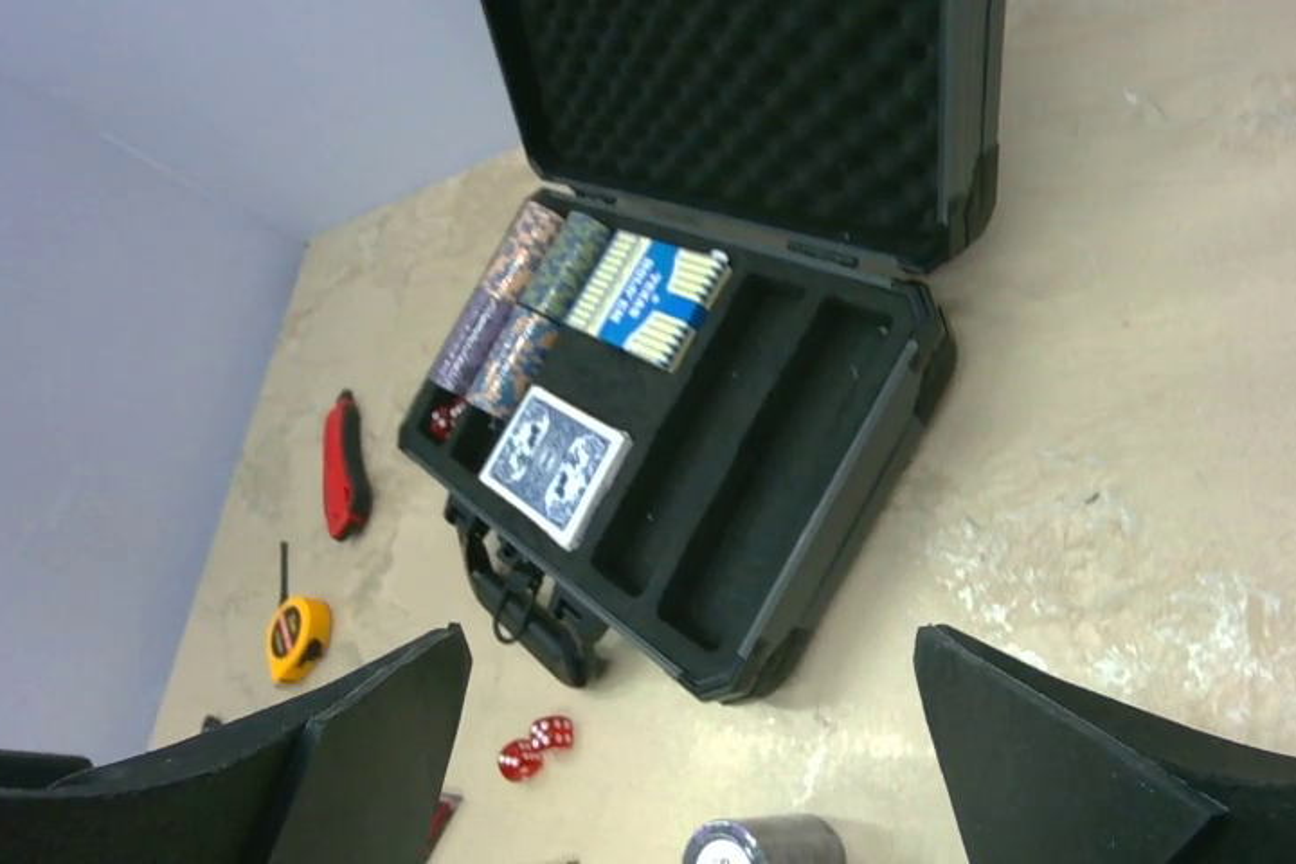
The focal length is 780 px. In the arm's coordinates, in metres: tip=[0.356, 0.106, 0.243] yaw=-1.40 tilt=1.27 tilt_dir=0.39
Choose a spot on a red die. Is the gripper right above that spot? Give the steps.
Red die: pixel (553, 728)
Where the gripper would land: (1016, 736)
Error right in the picture ≈ -0.243 m
Error up in the picture ≈ 0.020 m
Picture right, in the arm's axes = (cos(yaw), sin(yaw)) = (cos(-1.40), sin(-1.40)) = (0.170, -0.985)
Picture up, in the arm's axes = (-sin(yaw), cos(yaw)) = (0.985, 0.170)
Move = error right × picture right + error up × picture up = -0.243 × (0.170, -0.985) + 0.020 × (0.985, 0.170) = (-0.022, 0.243) m
Target = tip + move = (0.356, 0.106) + (-0.022, 0.243) = (0.334, 0.349) m
Distance to move = √((-0.022)² + 0.243²) = 0.244 m
Lined up (within 0.02 m)? 0.244 ≥ 0.02, so no
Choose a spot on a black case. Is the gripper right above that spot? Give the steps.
Black case: pixel (765, 130)
Where the gripper would land: (1016, 736)
Error right in the picture ≈ -0.047 m
Error up in the picture ≈ 0.283 m
Picture right, in the arm's axes = (cos(yaw), sin(yaw)) = (cos(-1.40), sin(-1.40)) = (0.170, -0.985)
Picture up, in the arm's axes = (-sin(yaw), cos(yaw)) = (0.985, 0.170)
Move = error right × picture right + error up × picture up = -0.047 × (0.170, -0.985) + 0.283 × (0.985, 0.170) = (0.271, 0.094) m
Target = tip + move = (0.356, 0.106) + (0.271, 0.094) = (0.627, 0.200) m
Distance to move = √(0.271² + 0.094²) = 0.287 m
Lined up (within 0.02 m)? 0.287 ≥ 0.02, so no
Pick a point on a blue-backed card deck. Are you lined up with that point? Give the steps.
Blue-backed card deck: pixel (558, 454)
Where the gripper would land: (1016, 736)
Error right in the picture ≈ -0.203 m
Error up in the picture ≈ 0.157 m
Picture right, in the arm's axes = (cos(yaw), sin(yaw)) = (cos(-1.40), sin(-1.40)) = (0.170, -0.985)
Picture up, in the arm's axes = (-sin(yaw), cos(yaw)) = (0.985, 0.170)
Move = error right × picture right + error up × picture up = -0.203 × (0.170, -0.985) + 0.157 × (0.985, 0.170) = (0.120, 0.227) m
Target = tip + move = (0.356, 0.106) + (0.120, 0.227) = (0.476, 0.333) m
Distance to move = √(0.120² + 0.227²) = 0.257 m
Lined up (within 0.02 m)? 0.257 ≥ 0.02, so no
